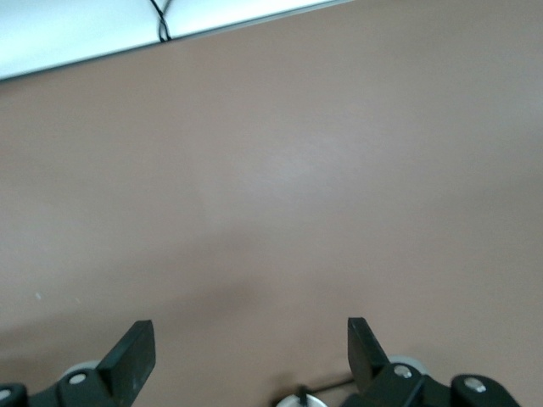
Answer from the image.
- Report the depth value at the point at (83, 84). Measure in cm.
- 56.1 centimeters
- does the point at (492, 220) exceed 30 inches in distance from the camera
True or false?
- false
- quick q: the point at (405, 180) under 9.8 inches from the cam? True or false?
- false
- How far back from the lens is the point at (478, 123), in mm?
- 593 millimeters
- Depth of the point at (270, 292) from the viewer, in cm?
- 58.3 centimeters
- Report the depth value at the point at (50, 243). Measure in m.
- 0.564 meters
